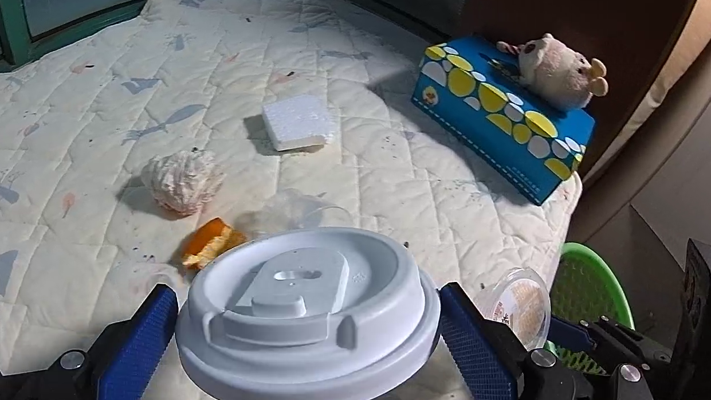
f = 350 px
After rotating the photo 90 degrees clockwise, is the foam block at <297, 121> higher or lower than the stuffed toy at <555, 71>?
[A] lower [B] higher
Answer:
[B]
If a robot mixed up left and right and fetched what it thought was the left one of the foam block at <297, 121> and the stuffed toy in this image, which would it bring, the foam block at <297, 121> or the stuffed toy?
[A] the foam block [B] the stuffed toy
Answer:
[B]
If this were one lens of a stereo pair, which would show the smaller disparity between left and right images: the cup lid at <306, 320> or the foam block at <297, 121>?
[A] the cup lid [B] the foam block
Answer:
[B]
A graduated filter darkens the photo progressively toward its top edge. Which of the foam block at <297, 121> or the cup lid gets darkened more?
[A] the cup lid [B] the foam block
Answer:
[B]
Which side of the photo is the tissue box at <469, 87> not on, right or left?
[A] right [B] left
Answer:
[B]
